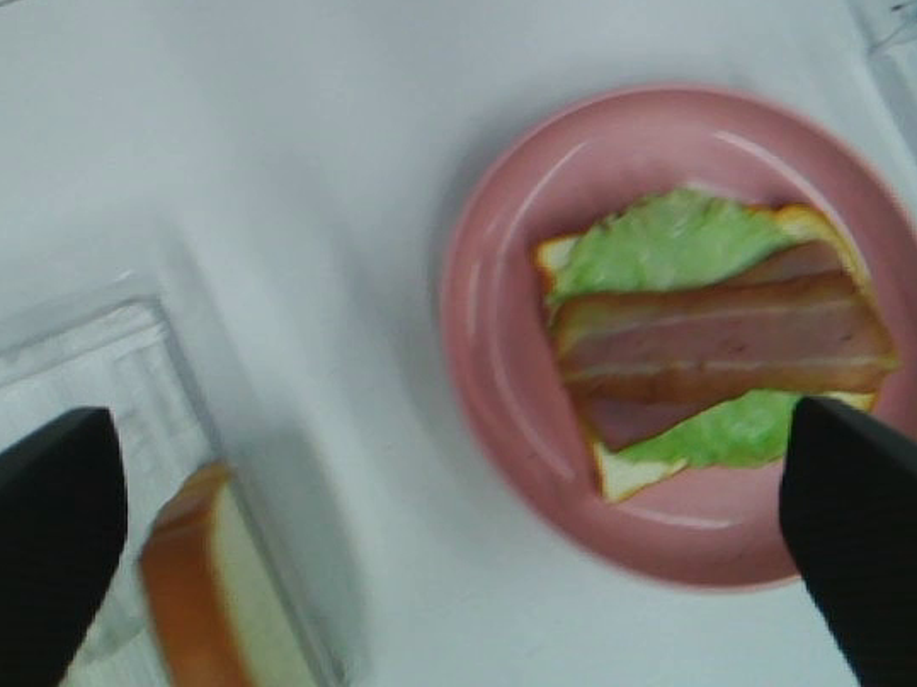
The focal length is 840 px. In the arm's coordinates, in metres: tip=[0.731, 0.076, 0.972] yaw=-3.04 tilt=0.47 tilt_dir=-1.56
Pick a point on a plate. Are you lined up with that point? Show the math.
Plate: at (700, 526)
Spot straight below the gripper: (412, 374)
Gap right in the image ≈ 0.121 m
Gap up in the image ≈ -0.060 m
Image right, in the arm's axes = (cos(yaw), sin(yaw)) = (cos(-3.04), sin(-3.04)) = (-0.995, -0.101)
Image up, in the arm's axes = (-sin(yaw), cos(yaw)) = (0.101, -0.995)
Move = gap right · image right + gap up · image up = 0.121 · (-0.995, -0.101) + (-0.060) · (0.101, -0.995) = (-0.126, 0.047) m
Goal = tip + move = (0.731, 0.076) + (-0.126, 0.047) = (0.605, 0.123) m
Distance to move = √((-0.126)² + 0.047²) = 0.134 m
Lined up (within 0.02 m)? 0.134 ≥ 0.02, so no
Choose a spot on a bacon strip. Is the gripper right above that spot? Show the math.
Bacon strip: at (805, 334)
Spot straight below the gripper: (412, 374)
Gap right in the image ≈ 0.157 m
Gap up in the image ≈ 0.020 m
Image right, in the arm's axes = (cos(yaw), sin(yaw)) = (cos(-3.04), sin(-3.04)) = (-0.995, -0.101)
Image up, in the arm's axes = (-sin(yaw), cos(yaw)) = (0.101, -0.995)
Move = gap right · image right + gap up · image up = 0.157 · (-0.995, -0.101) + 0.020 · (0.101, -0.995) = (-0.154, -0.036) m
Goal = tip + move = (0.731, 0.076) + (-0.154, -0.036) = (0.577, 0.040) m
Distance to move = √((-0.154)² + (-0.036)²) = 0.158 m
Lined up (within 0.02 m)? 0.158 ≥ 0.02, so no
